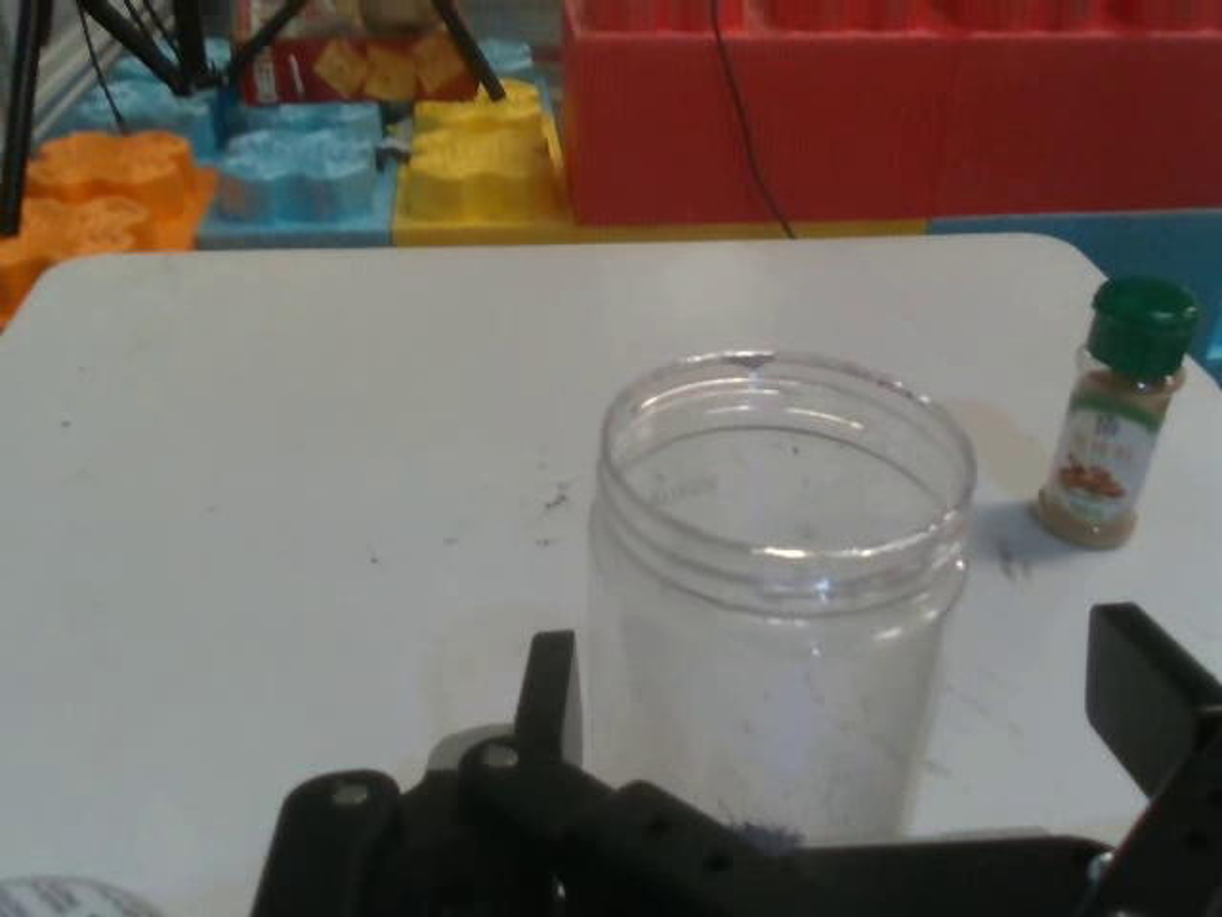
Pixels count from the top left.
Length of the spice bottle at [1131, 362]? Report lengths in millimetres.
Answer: 103mm
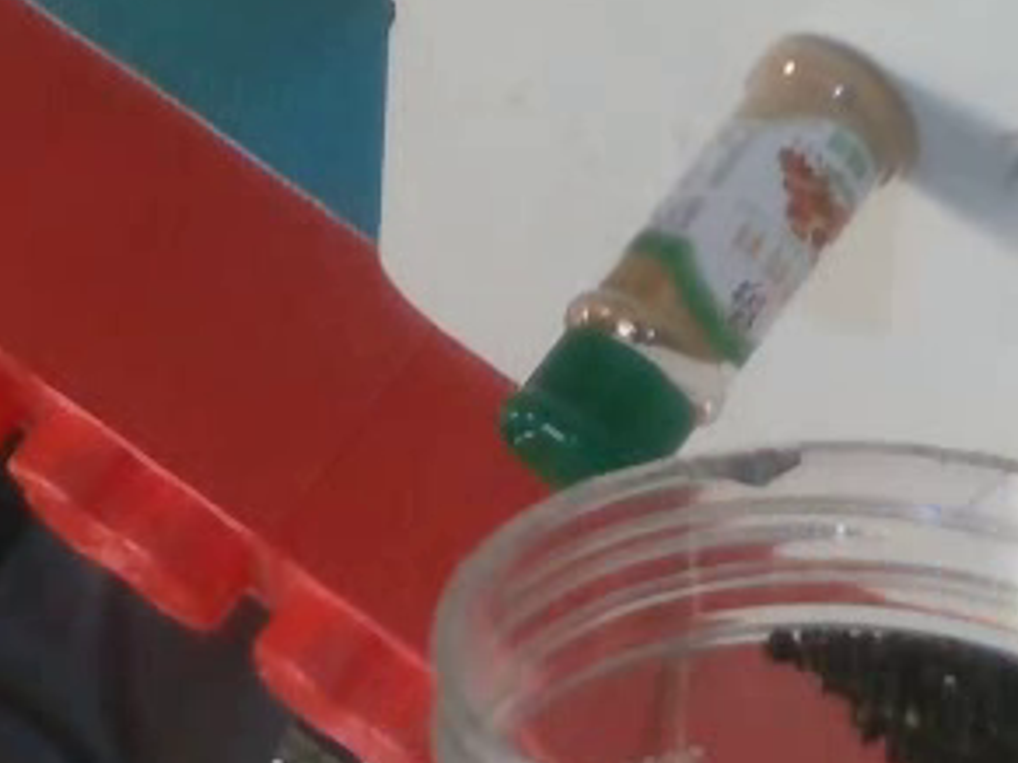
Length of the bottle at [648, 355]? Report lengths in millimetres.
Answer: 105mm
